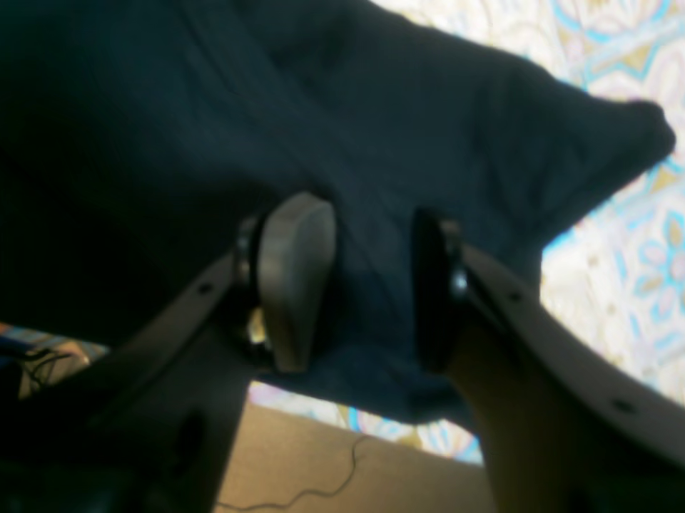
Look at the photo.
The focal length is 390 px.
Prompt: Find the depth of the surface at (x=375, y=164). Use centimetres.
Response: ~17.6 cm

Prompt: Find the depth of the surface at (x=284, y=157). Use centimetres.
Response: ~17.2 cm

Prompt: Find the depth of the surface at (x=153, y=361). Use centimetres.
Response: ~6.6 cm

